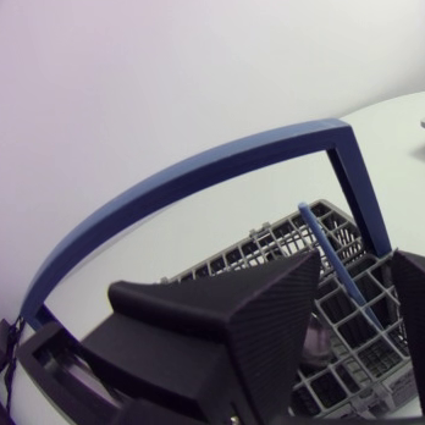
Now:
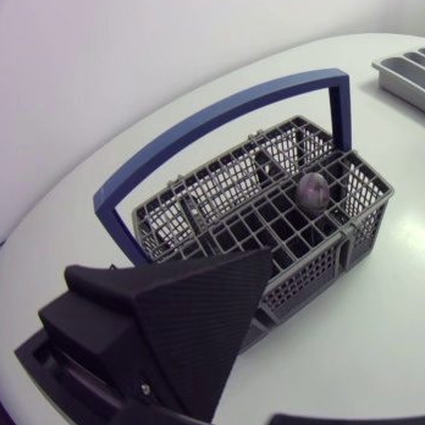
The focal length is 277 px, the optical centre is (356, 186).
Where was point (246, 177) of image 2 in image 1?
hidden
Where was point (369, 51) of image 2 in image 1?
[418, 111]
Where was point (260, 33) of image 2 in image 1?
[297, 107]
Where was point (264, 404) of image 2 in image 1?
out of view
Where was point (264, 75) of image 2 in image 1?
hidden
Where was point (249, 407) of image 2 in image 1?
out of view
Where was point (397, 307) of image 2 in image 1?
out of view
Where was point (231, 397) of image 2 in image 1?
out of view
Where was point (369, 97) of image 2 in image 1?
out of view
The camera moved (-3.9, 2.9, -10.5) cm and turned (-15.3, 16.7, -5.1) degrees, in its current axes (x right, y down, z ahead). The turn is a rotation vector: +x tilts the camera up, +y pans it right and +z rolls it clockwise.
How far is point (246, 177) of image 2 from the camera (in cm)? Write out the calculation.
In image 1: hidden, so can't triangulate
Depth ~ 24.3 cm
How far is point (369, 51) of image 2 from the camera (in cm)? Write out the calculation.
In image 1: (418, 111)
Lens distortion: too large to triangulate
Depth ~ 71.1 cm
